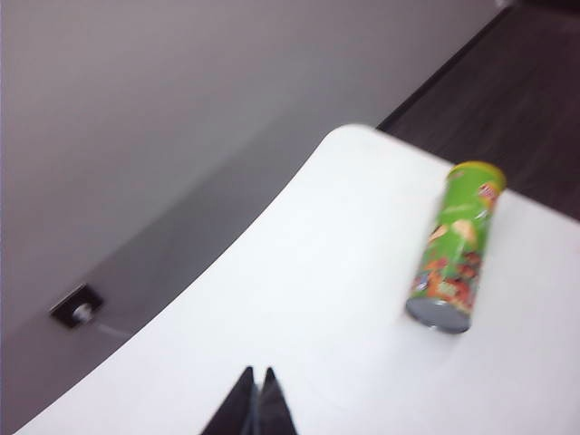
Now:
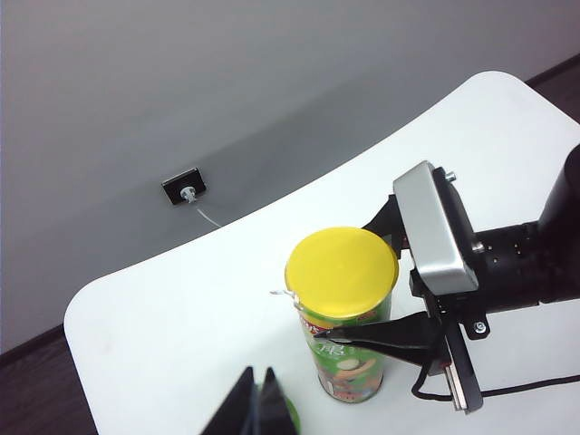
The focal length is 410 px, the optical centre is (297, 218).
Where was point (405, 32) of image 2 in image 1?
[265, 100]
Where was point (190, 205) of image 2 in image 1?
[89, 324]
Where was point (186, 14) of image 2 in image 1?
[24, 138]
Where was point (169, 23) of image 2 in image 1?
[7, 151]
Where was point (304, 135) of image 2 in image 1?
[197, 217]
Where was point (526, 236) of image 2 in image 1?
moved
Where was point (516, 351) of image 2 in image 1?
[433, 399]
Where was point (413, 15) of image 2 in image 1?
[267, 84]
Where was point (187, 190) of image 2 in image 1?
[81, 310]
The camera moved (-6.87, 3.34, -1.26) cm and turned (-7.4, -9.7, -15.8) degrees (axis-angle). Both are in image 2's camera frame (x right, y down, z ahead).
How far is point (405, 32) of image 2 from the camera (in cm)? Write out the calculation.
In image 1: (265, 100)
Lens distortion: small
Corrected for the turn = (265, 100) rotated by (7.4, 9.7, 15.8) degrees = (377, 45)
Shift in x = 377 - 405 = -28 px
Pixels from centre = 377 - 297 = 80 px
Depth = (focal length * move right - pixels from centre * move ahead) / shift = (410 * (-6.87) - 80 * (-1.26)) / (-28) = (-2816.7 - (-100.8)) / (-28) = -2715.9 / (-28) = 97.0 cm
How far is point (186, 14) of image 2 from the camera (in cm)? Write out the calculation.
In image 1: (24, 138)
Lens distortion: small
Corrected for the turn = (24, 138) rotated by (7.4, 9.7, 15.8) degrees = (141, 31)
Shift in x = 141 - 186 = -45 px
Pixels from centre = 141 - 297 = -156 px
Depth = (focal length * move right - pixels from centre * move ahead) / shift = (410 * (-6.87) - (-156) * (-1.26)) / (-45) = (-2816.7 - 196.56) / (-45) = -3013.26 / (-45) = 67.0 cm
